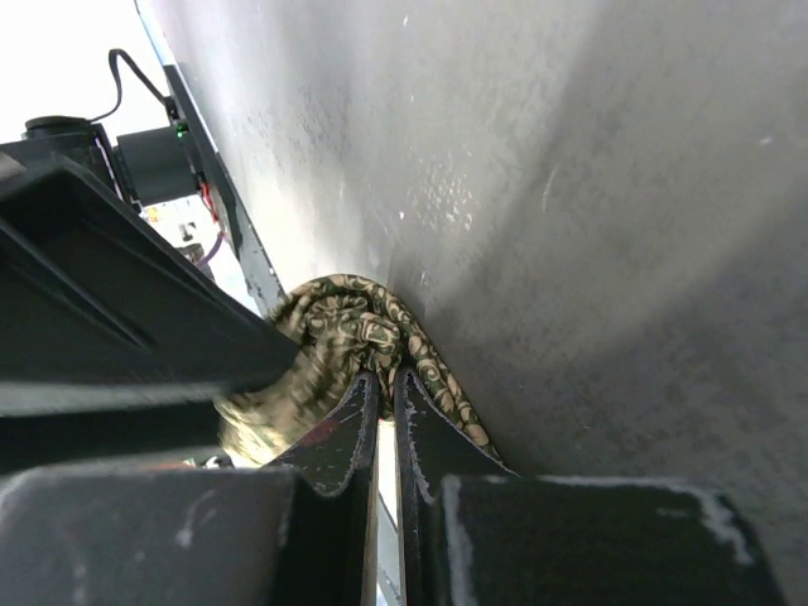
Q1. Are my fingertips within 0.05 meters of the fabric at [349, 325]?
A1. yes

